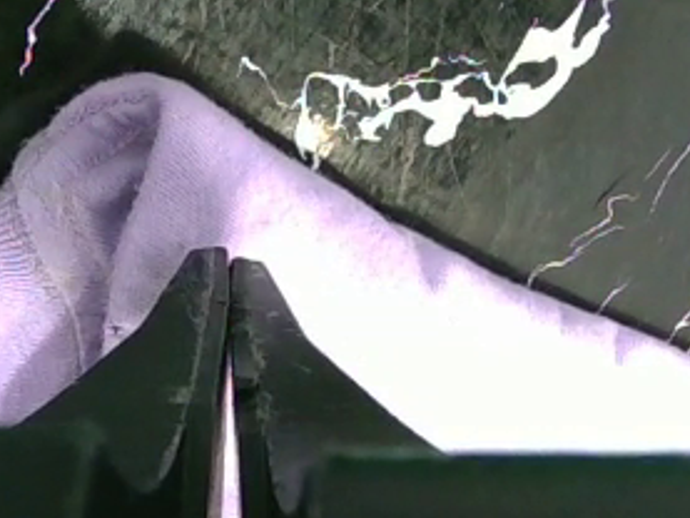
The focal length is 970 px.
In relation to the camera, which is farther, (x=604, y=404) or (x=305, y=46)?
(x=604, y=404)

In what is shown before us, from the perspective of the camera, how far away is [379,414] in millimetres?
90

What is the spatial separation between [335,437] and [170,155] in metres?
0.070

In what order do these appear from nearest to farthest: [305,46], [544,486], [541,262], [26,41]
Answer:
[544,486], [26,41], [305,46], [541,262]

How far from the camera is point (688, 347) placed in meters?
0.256

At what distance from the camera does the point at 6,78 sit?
0.140 meters

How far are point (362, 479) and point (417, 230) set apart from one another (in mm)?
160

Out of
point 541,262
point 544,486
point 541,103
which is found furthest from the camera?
point 541,262

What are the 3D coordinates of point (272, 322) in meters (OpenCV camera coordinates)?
(-0.009, 0.007, 0.113)

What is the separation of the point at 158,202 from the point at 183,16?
31mm

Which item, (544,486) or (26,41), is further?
(26,41)

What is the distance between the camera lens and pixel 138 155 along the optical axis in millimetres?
142

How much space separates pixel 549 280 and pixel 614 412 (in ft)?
0.108

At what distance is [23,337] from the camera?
0.142 m

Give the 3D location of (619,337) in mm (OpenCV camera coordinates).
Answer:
(60, 17, 226)

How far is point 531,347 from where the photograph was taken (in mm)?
203

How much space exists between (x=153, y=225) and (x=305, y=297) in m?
0.031

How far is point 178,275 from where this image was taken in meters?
0.132

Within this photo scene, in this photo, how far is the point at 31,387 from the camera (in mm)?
148

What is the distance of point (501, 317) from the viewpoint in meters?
0.196

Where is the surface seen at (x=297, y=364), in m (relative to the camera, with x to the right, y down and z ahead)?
(-0.005, 0.011, 0.100)
